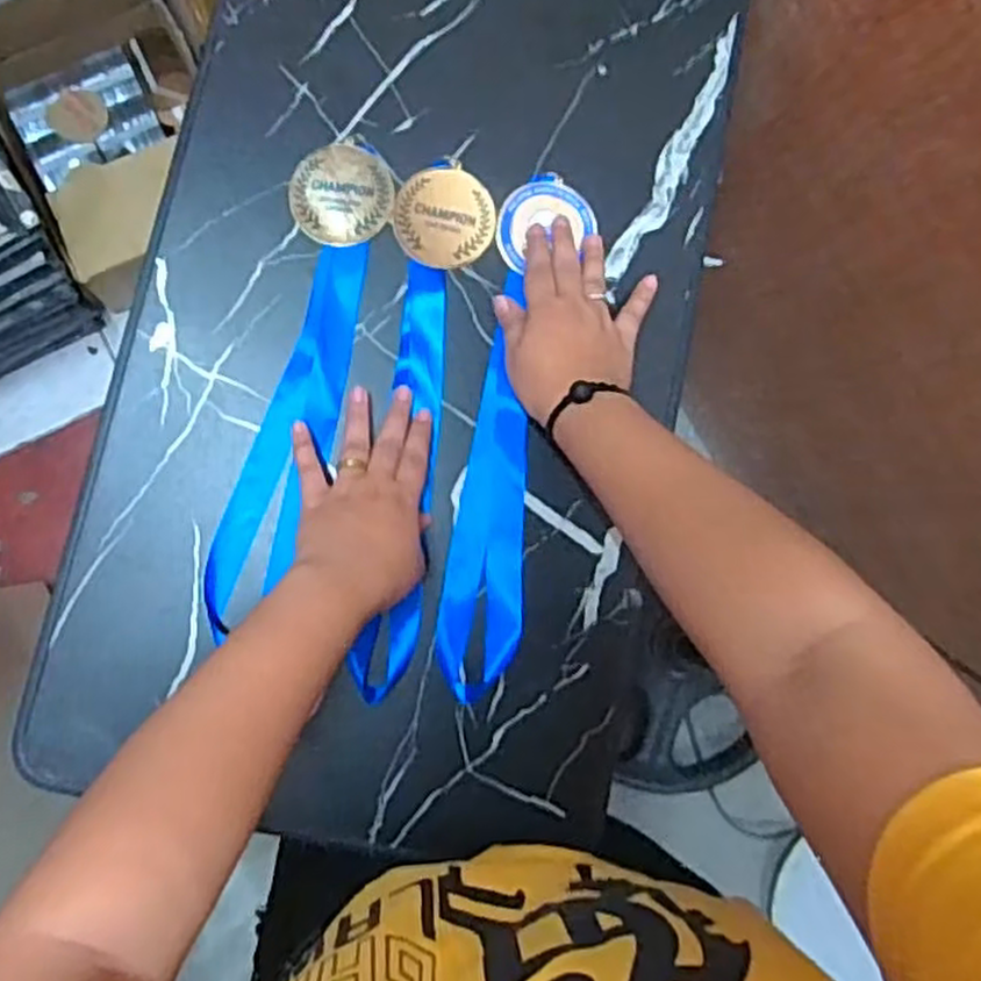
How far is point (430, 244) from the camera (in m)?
0.616
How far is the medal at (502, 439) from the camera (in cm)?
62.9
